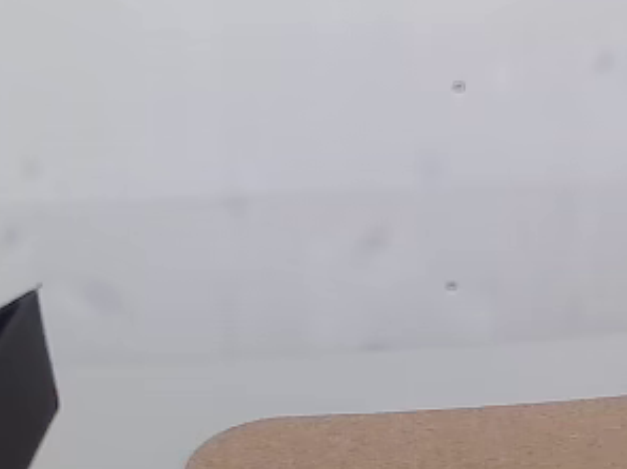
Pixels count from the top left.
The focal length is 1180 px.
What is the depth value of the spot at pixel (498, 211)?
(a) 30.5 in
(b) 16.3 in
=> a
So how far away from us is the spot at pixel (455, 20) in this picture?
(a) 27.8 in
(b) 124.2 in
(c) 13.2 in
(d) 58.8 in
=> a
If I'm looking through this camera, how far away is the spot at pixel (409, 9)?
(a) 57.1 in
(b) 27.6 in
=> b
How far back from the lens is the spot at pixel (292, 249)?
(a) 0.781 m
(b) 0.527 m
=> a
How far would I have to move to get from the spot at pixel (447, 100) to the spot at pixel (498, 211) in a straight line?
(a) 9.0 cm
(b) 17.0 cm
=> a
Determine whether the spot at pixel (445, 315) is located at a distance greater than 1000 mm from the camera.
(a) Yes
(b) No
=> b
